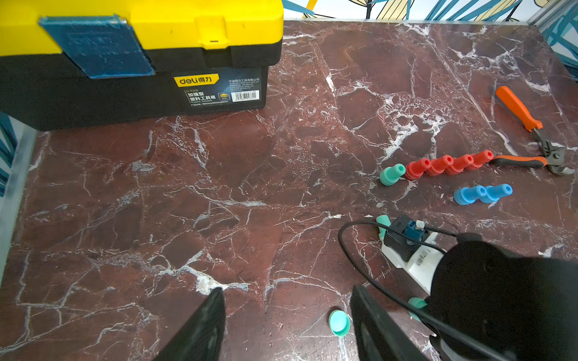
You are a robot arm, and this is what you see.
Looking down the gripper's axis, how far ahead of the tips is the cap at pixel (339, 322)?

9.3 centimetres ahead.

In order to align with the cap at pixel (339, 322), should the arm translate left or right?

The answer is right.

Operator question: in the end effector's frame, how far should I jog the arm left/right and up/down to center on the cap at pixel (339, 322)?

Move the gripper 6.5 centimetres right and 18.6 centimetres down.

